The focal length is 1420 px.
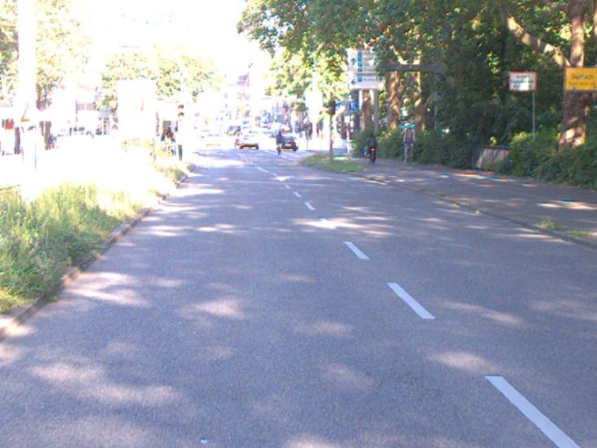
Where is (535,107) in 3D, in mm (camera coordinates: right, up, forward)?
(9718, 4570, 58502)

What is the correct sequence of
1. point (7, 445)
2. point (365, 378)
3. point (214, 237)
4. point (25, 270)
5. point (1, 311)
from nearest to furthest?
point (7, 445) → point (365, 378) → point (1, 311) → point (25, 270) → point (214, 237)

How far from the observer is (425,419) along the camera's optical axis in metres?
7.90

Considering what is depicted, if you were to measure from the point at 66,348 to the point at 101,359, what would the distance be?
536 mm

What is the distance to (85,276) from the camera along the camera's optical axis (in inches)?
600

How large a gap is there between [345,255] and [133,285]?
4377 mm

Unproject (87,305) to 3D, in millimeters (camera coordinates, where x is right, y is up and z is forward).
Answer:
(-1878, -694, 12666)

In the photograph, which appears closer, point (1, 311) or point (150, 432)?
point (150, 432)

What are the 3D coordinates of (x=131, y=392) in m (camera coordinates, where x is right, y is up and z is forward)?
(-0.99, -0.95, 8.44)

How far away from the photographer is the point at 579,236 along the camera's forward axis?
72.7ft

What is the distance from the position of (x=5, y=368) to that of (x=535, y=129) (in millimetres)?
41517

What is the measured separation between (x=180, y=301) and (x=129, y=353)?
127 inches

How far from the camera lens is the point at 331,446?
708cm

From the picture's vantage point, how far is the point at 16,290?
1236cm

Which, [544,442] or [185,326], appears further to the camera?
[185,326]

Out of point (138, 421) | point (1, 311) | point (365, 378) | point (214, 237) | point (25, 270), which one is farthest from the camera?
point (214, 237)

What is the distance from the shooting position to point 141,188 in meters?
31.5

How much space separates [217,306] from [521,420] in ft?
17.5

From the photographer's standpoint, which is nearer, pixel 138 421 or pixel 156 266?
pixel 138 421

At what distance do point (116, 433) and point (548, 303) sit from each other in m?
7.08

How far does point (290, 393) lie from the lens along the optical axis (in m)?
8.57

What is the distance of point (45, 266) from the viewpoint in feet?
42.8

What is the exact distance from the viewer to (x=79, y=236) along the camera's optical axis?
16.1 metres
